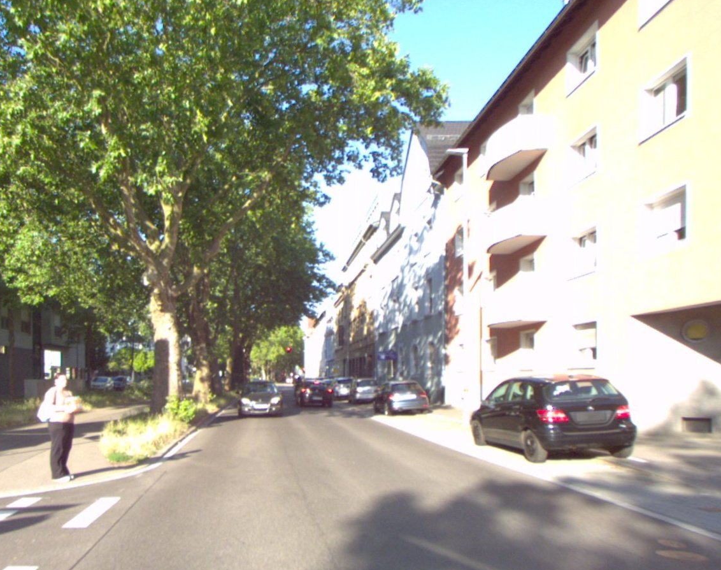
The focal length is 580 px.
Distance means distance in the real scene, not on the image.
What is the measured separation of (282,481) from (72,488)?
3.29m

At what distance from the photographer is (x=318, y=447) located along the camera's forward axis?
1336cm

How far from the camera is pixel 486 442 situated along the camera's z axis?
13.5 m

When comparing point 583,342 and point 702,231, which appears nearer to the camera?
point 702,231

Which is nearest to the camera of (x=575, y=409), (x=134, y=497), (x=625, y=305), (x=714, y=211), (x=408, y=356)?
(x=134, y=497)

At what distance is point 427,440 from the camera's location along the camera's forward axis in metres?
15.9

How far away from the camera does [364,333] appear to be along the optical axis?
56.9 metres

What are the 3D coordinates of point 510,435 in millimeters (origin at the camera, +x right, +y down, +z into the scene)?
(2844, 3032, 11990)

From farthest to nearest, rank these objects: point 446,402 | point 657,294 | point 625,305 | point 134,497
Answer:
point 446,402 → point 625,305 → point 657,294 → point 134,497

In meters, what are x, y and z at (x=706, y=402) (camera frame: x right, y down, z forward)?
(7.72, 2.85, 14.90)

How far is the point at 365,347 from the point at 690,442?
1628 inches

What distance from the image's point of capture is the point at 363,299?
58.7 meters

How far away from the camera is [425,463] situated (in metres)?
11.4

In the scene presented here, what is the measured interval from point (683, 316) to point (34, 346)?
48.1 meters

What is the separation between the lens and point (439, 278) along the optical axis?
3280 cm

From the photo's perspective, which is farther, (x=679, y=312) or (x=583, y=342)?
(x=583, y=342)

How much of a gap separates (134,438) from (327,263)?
110 feet

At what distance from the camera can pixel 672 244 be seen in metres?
15.3

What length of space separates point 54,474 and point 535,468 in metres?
8.37

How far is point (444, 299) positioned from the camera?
31.4m

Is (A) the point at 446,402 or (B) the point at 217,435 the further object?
(A) the point at 446,402

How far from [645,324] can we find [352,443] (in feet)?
25.3

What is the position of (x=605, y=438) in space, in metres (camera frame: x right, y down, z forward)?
(4.09, 2.73, 10.76)
